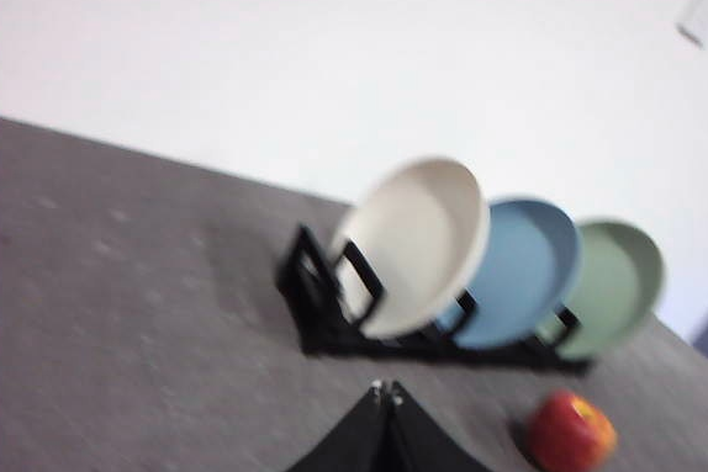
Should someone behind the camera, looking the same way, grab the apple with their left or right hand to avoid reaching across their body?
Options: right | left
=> right
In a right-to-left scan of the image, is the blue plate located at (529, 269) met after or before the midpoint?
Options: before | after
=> before
